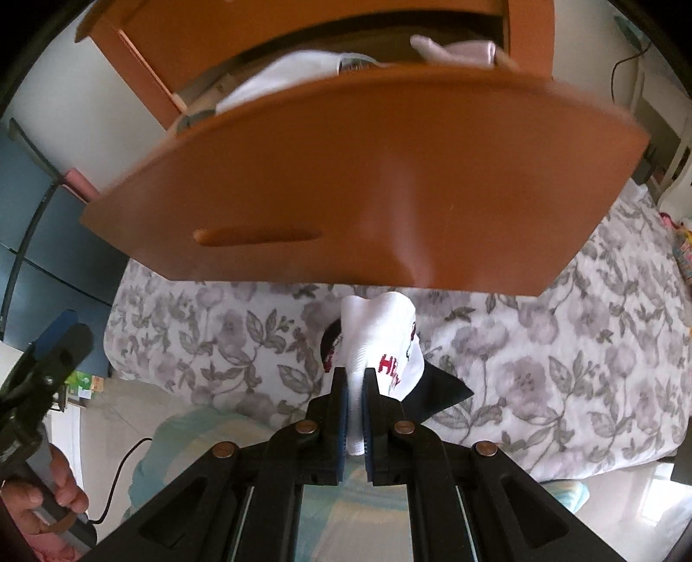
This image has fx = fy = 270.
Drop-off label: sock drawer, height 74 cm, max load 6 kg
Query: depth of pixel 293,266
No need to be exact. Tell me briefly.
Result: Close to 19 centimetres.
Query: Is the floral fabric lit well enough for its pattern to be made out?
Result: Yes, the light is bright enough that the grey flowers and leaves show clearly.
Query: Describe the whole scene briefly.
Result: A black gripper holds a piece of white clothing with red lettering above a surface covered in white fabric with grey flowers. Above it is an open reddish-brown drawer with some light-coloured cloth items inside. At the left edge, a hand holds the grip of a dark device.
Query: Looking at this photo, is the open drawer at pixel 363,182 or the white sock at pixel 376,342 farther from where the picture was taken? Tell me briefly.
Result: The white sock.
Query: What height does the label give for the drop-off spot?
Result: The label gives a height of 74 cm.
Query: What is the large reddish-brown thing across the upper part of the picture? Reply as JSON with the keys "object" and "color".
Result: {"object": "drawer", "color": "reddish-brown"}
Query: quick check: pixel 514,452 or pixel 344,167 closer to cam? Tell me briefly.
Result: Pixel 344,167 is in front.
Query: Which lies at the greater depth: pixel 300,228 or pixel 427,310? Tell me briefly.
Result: pixel 427,310
